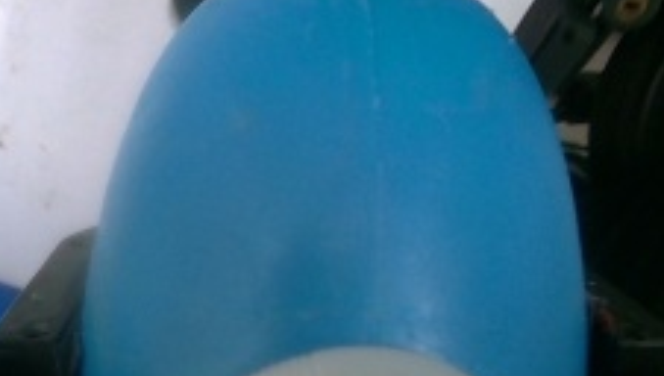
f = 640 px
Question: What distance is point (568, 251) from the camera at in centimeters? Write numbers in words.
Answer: eight centimetres

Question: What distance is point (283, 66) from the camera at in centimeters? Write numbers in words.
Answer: eight centimetres

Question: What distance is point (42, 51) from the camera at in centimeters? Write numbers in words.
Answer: thirty-one centimetres

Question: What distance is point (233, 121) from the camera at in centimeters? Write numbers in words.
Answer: seven centimetres

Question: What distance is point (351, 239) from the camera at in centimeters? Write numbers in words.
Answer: seven centimetres

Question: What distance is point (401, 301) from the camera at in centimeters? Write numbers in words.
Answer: seven centimetres

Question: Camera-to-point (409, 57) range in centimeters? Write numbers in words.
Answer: eight centimetres

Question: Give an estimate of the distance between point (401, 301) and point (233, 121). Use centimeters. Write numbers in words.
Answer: three centimetres

